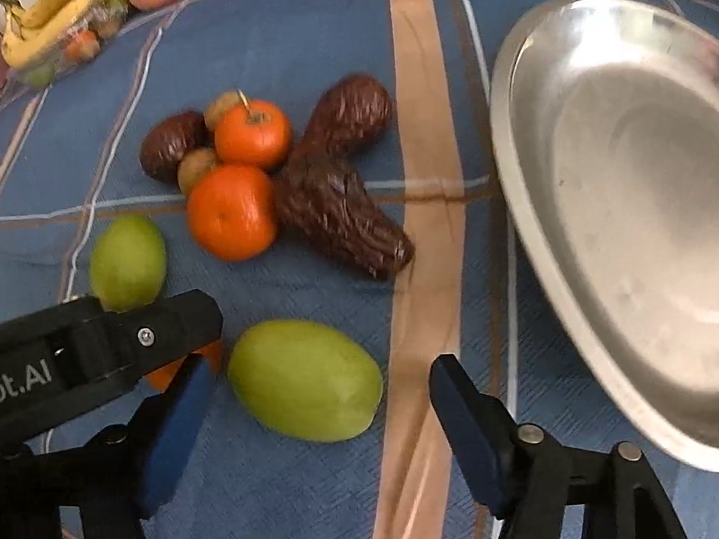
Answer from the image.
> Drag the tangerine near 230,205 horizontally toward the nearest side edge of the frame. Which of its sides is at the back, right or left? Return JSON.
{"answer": "right"}
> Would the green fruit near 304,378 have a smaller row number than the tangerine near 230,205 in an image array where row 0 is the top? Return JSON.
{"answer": "no"}
